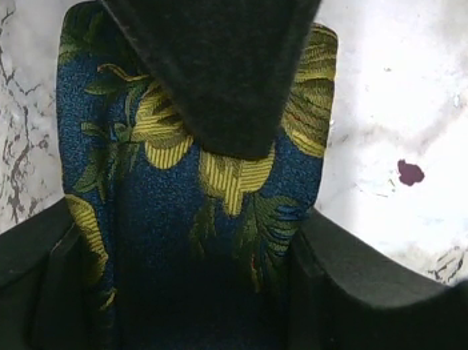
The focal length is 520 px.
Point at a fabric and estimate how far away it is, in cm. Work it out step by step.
Pixel: (190, 226)
Edges: (63, 184), (307, 210)
Apparent size = sqrt((307 - 63)^2 + (210 - 184)^2) = 245 px
Real size ≈ 4.8 cm
Distance = focal length * real size / apparent size = 520 * 4.8 / 245 = 10.2 cm
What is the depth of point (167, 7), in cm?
8.1
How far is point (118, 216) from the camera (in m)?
0.096
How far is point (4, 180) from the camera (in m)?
0.153
